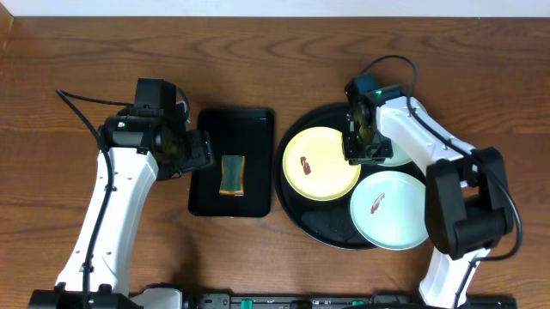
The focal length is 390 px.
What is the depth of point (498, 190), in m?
0.490
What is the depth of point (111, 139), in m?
0.508
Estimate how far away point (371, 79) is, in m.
0.753
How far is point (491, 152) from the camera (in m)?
0.491
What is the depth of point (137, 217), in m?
0.489
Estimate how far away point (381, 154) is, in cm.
82.4
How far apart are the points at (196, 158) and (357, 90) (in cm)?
33.0
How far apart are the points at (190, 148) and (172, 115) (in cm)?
9.2
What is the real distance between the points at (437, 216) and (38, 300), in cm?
46.6
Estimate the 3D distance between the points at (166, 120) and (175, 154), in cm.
5.8
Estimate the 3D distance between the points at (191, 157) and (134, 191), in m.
0.218
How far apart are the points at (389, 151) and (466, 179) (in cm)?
30.3
